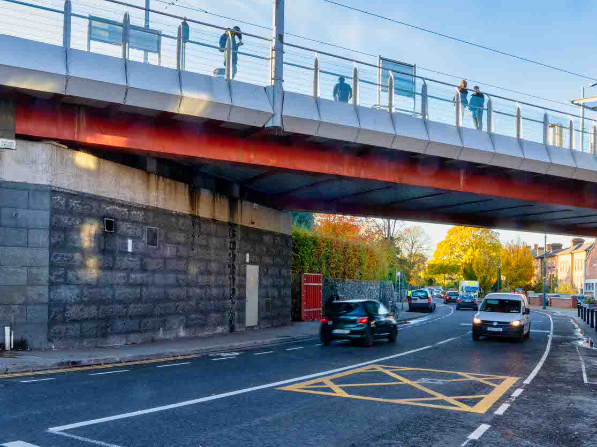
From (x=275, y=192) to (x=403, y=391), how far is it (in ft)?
56.9

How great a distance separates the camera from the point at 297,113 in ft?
62.3

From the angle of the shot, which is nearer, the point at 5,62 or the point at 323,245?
the point at 5,62

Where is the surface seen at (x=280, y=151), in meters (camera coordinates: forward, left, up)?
(20.42, 0.56, 2.27)

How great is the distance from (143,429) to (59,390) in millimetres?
3375

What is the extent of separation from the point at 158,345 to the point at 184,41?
8.46m

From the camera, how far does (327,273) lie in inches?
1505

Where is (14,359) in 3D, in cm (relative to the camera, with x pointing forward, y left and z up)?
(1342, 594, -284)

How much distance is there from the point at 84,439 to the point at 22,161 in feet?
33.8

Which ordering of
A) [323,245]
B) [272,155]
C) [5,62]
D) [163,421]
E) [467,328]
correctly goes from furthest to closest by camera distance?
1. [323,245]
2. [467,328]
3. [272,155]
4. [5,62]
5. [163,421]

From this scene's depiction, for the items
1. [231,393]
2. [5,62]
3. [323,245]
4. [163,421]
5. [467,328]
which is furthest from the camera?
[323,245]

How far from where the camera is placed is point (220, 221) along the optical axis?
2347 cm

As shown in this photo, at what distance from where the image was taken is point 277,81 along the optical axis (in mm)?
18706

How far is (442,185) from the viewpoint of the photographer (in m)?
24.1

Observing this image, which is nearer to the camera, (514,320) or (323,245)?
(514,320)

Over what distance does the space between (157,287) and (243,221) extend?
6.63 m

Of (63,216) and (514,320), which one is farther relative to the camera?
(514,320)

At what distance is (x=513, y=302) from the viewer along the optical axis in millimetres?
24626

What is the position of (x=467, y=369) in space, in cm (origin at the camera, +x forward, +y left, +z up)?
(1489, -384, -333)

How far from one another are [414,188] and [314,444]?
18.6 metres

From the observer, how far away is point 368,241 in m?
52.7

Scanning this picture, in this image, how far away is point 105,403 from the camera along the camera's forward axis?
9.10 metres

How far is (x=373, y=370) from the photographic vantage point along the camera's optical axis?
14027 mm
